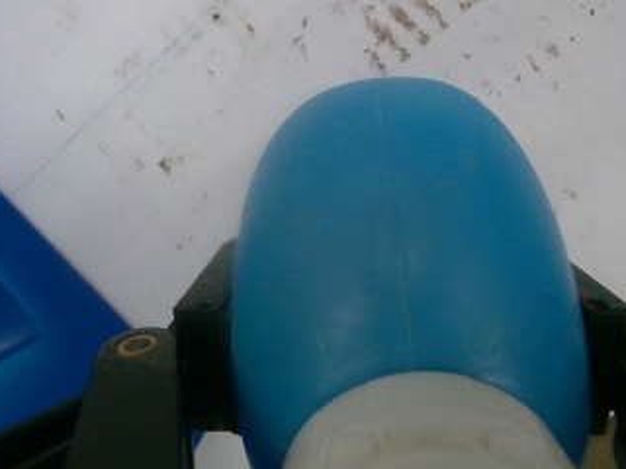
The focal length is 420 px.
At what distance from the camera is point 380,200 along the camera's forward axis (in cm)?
7.8

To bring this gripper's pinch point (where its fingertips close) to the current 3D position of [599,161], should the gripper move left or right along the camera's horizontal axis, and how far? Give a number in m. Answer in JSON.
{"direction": "right", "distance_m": 0.122}

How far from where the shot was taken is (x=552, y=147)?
0.20m

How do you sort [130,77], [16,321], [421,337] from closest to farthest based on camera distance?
[421,337] → [16,321] → [130,77]

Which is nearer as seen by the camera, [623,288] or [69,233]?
[623,288]

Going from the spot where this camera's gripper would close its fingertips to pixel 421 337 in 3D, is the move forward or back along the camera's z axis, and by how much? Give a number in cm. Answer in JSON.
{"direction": "back", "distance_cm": 4.6}

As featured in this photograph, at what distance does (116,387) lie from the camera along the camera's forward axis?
2.52 inches

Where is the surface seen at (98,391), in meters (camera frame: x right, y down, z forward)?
(-0.031, 0.023, 0.063)

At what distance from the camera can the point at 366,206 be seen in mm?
77

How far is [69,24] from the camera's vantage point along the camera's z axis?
8.29 inches

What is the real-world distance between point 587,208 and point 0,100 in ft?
0.99

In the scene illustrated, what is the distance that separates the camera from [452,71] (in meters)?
0.20

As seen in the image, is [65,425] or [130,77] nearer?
[65,425]

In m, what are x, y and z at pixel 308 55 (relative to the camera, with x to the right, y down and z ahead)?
(-0.002, -0.085, 0.201)

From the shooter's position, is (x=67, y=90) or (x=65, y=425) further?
(x=67, y=90)

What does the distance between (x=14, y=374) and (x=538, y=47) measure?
26.7 cm

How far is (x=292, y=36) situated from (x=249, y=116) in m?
0.04

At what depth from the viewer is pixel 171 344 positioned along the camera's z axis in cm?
7.4

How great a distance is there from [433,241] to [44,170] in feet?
0.74

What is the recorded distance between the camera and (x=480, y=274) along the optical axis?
7.0 centimetres

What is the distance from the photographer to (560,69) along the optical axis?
19.0 cm

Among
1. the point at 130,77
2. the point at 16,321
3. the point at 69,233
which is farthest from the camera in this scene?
the point at 69,233

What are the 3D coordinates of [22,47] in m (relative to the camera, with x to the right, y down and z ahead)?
(-0.142, -0.092, 0.216)

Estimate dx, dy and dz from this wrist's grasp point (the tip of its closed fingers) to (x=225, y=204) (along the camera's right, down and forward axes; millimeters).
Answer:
(-62, -22, 111)

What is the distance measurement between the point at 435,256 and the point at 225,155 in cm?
16.5

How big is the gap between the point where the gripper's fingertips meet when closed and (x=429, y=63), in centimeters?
12.7
